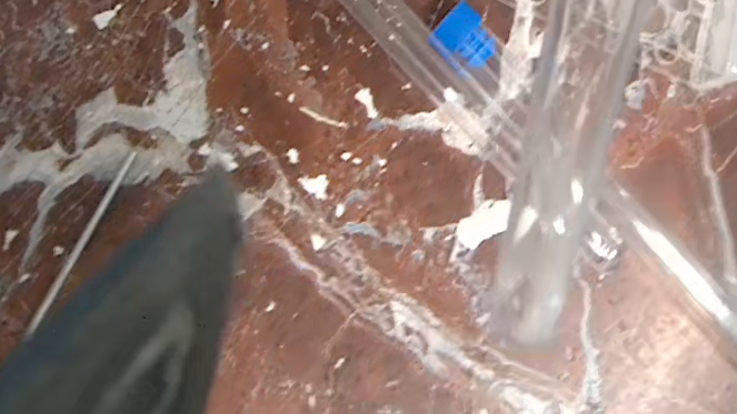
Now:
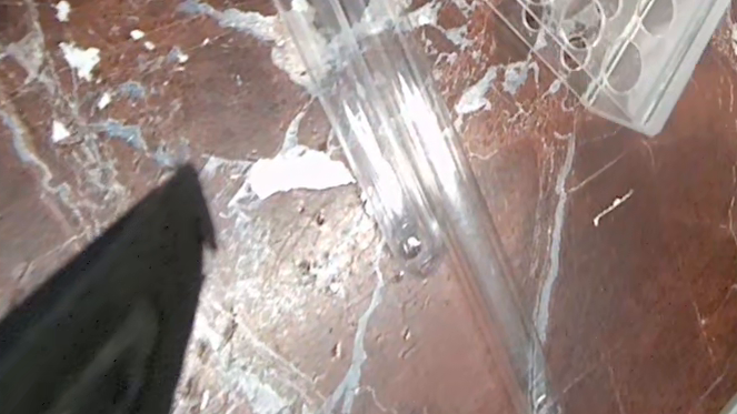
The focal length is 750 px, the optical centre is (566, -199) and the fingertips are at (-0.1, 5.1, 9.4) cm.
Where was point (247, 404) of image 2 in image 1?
[516, 413]
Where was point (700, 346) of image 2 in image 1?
out of view
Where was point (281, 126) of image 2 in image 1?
[468, 189]
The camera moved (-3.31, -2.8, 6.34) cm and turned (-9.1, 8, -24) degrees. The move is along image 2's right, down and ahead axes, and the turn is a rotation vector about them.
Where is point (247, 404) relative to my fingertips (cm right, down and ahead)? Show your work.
In image 1: (516, 413)
Lens distortion: small
Corrected for the turn = (516, 413) rotated by (9.1, -8, 24) degrees = (215, 171)
Shift in y = 171 - 404 = -233 px
Pixels from centre = 171 - (-199) = 370 px
Depth = (focal length * move down - pixels from centre * move ahead) / shift = (750 * (-2.8) - 370 * 6.34) / (-233) = (-2100 - 2345.8) / (-233) = -4445.8 / (-233) = 19.1 cm
Right of the camera ≈ -8.2 cm
Down from the camera ≈ 14.4 cm
Offset = (right, down, depth) - fingertips = (-8.2, 14.4, 19.1) - (-0.1, 5.1, 9.4) = (-8.1, 9.3, 9.7) cm
Between the fingers? no
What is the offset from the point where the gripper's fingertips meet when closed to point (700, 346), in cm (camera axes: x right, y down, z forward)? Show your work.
In image 1: out of view, so can't triangulate
Depth by eye ≈ 26.3 cm
Right of the camera ≈ 4.7 cm
Down from the camera ≈ 18.0 cm
Offset = (right, down, depth) - fingertips = (4.7, 18.0, 26.3) - (-0.1, 5.1, 9.4) = (4.8, 12.9, 16.9) cm
Between the fingers? no
